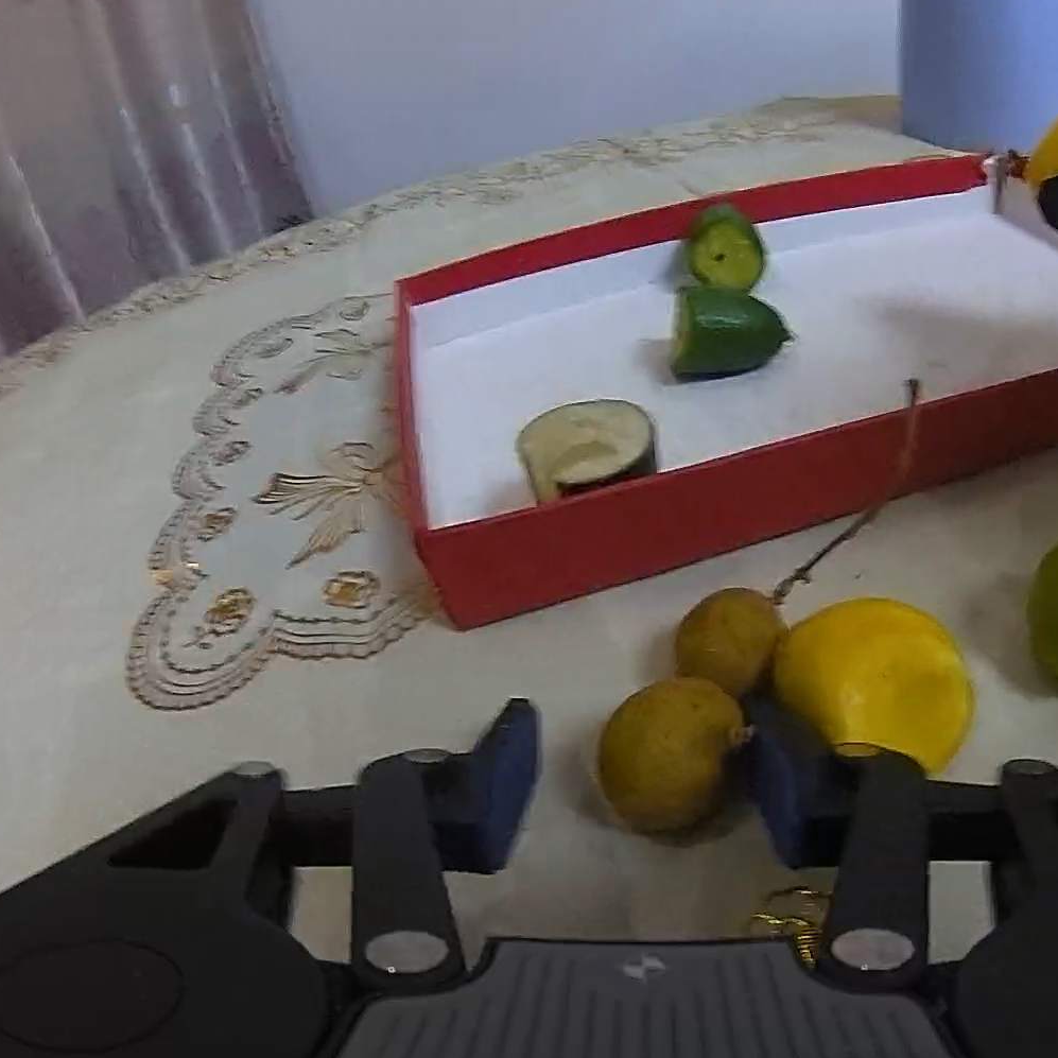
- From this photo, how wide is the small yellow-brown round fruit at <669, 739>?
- about 23 mm
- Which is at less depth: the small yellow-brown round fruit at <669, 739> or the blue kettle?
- the small yellow-brown round fruit
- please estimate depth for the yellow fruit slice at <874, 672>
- about 143 mm
